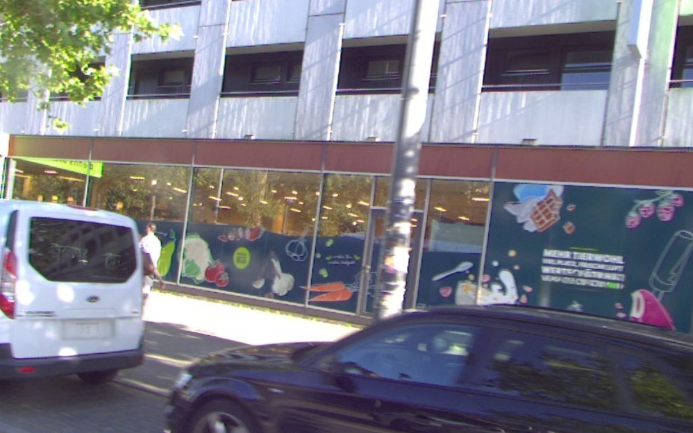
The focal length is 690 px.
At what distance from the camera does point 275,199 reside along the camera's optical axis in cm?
2076

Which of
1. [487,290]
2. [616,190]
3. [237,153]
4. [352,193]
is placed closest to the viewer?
[616,190]

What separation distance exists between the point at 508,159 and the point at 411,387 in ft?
34.2

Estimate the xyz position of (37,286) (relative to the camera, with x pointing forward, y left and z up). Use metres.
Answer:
(5.86, 2.69, -0.58)

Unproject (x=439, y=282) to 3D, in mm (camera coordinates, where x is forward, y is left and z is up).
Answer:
(14019, -1900, -1303)

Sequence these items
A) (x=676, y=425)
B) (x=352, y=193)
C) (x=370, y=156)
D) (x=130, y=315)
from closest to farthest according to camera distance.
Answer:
(x=676, y=425) → (x=130, y=315) → (x=370, y=156) → (x=352, y=193)

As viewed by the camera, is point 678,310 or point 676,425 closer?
point 676,425

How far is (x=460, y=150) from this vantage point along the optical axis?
14.2 m

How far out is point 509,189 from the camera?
1355cm

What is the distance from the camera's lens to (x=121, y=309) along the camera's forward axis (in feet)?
21.7

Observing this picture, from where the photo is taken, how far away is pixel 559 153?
13181mm

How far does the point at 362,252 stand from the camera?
14984 millimetres

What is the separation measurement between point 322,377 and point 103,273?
323 centimetres

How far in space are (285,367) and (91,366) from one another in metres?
2.69

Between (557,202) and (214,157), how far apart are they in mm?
8600

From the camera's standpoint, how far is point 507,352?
3.89 m

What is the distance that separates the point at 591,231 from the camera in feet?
41.6

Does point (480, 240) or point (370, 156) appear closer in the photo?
point (480, 240)

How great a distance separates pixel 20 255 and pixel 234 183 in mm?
13555

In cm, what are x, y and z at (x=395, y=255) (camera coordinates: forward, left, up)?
(964, -68, -53)

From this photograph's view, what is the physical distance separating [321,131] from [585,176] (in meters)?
7.67

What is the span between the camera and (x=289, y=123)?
62.5 feet

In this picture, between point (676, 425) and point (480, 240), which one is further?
point (480, 240)
